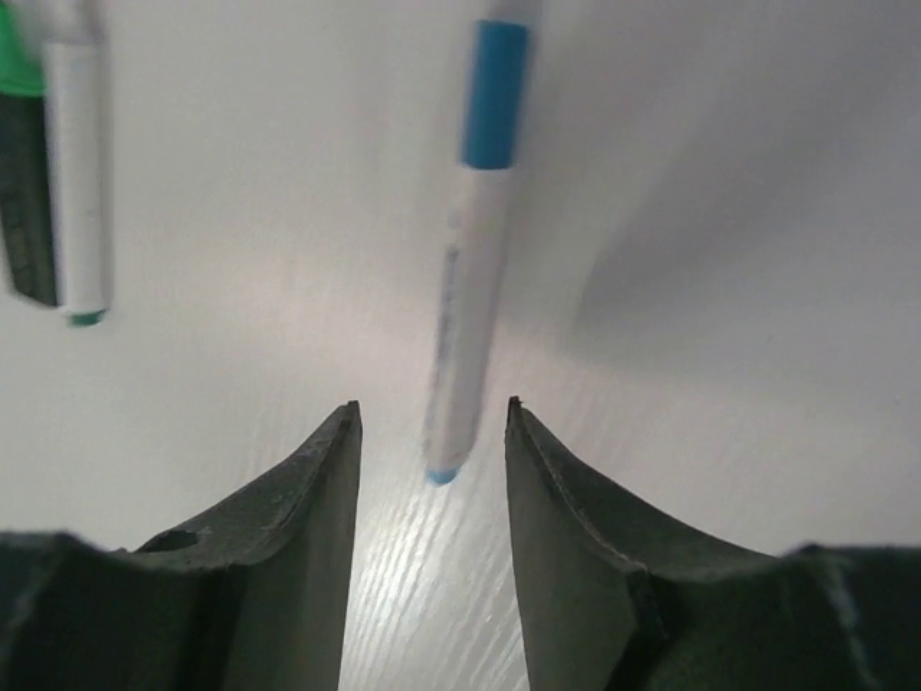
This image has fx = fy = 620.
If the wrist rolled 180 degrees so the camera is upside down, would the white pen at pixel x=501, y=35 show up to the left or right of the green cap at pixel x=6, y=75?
left

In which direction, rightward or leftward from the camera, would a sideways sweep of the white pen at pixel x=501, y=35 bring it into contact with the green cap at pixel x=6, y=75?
leftward

